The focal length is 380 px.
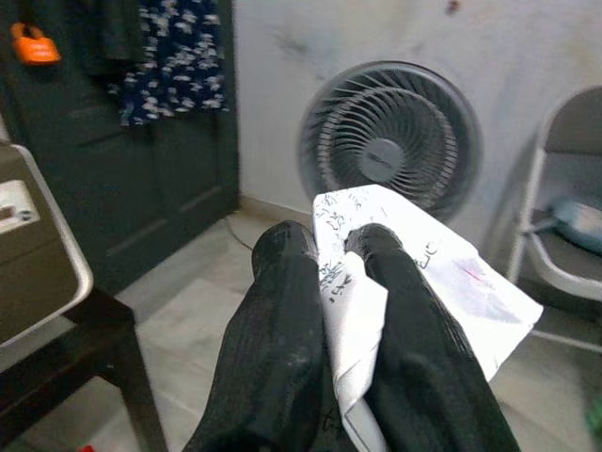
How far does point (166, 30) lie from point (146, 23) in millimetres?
76

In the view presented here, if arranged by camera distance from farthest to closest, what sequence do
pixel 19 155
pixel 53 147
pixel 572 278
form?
pixel 53 147, pixel 572 278, pixel 19 155

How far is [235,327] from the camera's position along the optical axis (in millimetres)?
62

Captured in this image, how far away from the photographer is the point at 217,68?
125.2 centimetres

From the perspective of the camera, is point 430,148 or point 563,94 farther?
point 563,94

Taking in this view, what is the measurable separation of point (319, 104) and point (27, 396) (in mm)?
570

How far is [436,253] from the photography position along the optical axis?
0.106 meters

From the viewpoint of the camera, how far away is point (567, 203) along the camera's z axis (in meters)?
0.956

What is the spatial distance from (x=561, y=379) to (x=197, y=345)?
1024 mm

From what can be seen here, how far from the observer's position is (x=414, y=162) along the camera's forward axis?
22.33 inches

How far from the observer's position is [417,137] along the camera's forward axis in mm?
560

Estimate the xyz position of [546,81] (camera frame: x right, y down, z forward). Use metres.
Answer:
(0.698, -0.394, 1.068)

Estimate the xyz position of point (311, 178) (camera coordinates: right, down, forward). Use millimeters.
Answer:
(21, -69, 616)

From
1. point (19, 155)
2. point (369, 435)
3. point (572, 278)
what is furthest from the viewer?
point (572, 278)

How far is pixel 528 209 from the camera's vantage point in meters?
0.979

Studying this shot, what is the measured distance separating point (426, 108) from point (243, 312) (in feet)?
1.793

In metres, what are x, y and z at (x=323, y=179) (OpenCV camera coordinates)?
(0.040, -0.068, 0.620)

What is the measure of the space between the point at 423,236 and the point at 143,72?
1.138 metres

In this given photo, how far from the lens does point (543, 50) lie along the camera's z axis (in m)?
1.039

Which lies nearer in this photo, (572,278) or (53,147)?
(572,278)

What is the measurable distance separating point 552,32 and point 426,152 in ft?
2.544

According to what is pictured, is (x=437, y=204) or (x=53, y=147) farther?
(x=53, y=147)

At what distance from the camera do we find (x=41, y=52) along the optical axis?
2.749 ft
